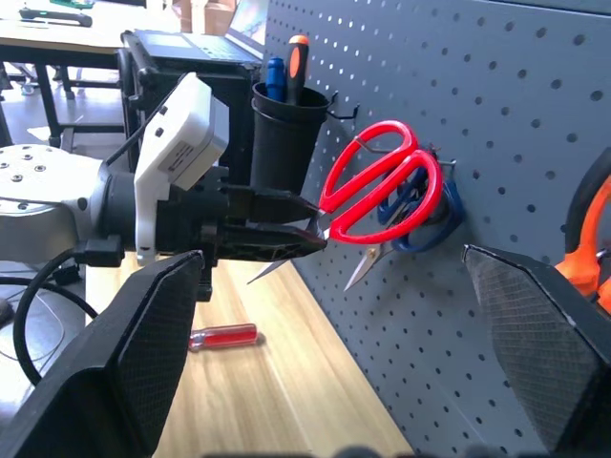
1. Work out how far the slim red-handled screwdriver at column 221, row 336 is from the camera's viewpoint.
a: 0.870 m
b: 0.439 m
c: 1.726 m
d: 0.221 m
b: 0.439 m
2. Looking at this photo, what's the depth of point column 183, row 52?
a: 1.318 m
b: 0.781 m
b: 0.781 m
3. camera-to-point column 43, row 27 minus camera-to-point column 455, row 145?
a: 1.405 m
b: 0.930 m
b: 0.930 m
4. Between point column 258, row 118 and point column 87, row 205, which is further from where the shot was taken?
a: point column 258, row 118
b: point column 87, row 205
a: point column 258, row 118
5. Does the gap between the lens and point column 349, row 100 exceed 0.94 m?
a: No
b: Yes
a: No
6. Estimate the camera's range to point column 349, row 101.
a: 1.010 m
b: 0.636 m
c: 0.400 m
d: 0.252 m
c: 0.400 m
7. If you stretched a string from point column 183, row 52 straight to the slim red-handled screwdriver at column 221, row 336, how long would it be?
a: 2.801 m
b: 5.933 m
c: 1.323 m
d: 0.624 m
d: 0.624 m
